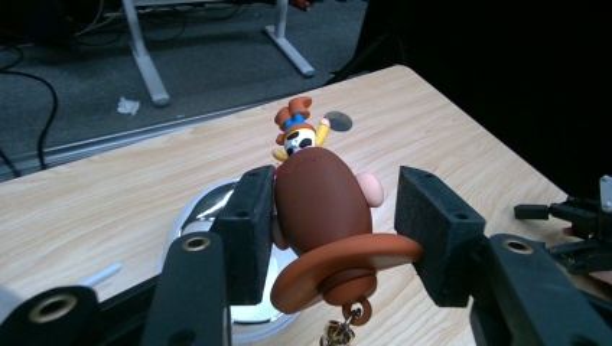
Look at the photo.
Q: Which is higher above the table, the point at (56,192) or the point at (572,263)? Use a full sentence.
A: Of the point at (56,192) and the point at (572,263), the point at (572,263) is higher.
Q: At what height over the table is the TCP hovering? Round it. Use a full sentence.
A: The tool tip's height over the table is 10 inches.
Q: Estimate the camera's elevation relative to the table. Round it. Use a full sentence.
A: The camera is 14 inches above the table.
